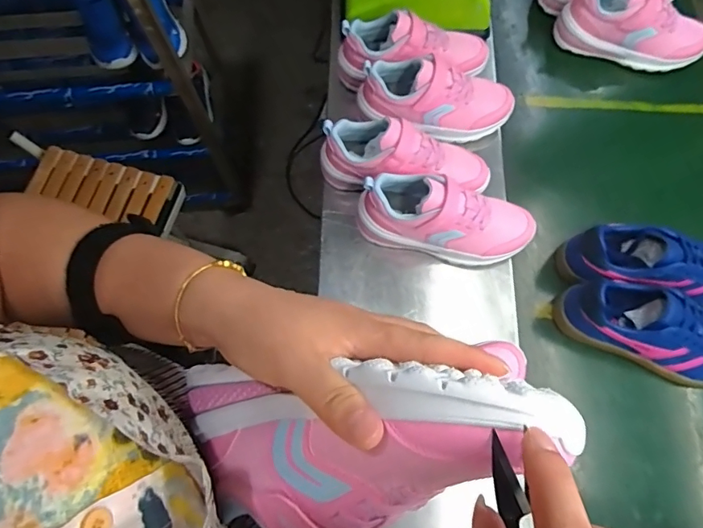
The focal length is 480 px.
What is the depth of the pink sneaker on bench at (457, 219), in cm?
61.8
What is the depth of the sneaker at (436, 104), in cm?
68.4
